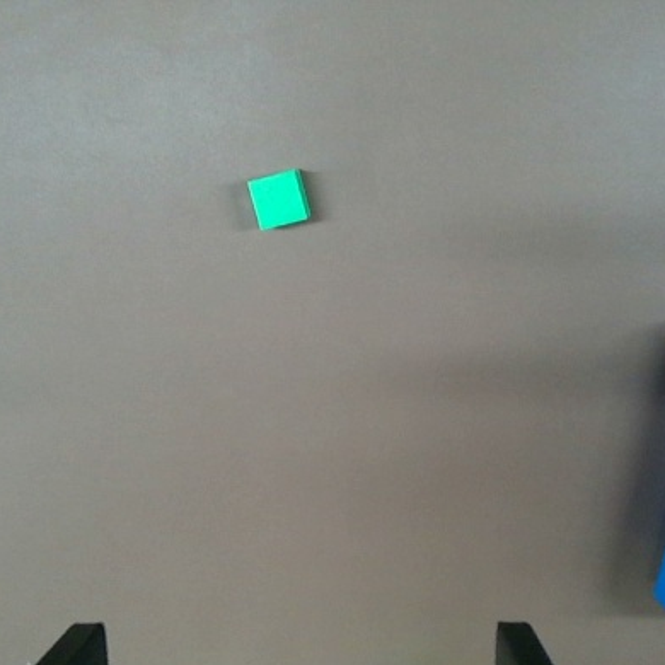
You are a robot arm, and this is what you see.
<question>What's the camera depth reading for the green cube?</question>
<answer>18.1 in</answer>
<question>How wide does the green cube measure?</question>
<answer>1.5 in</answer>
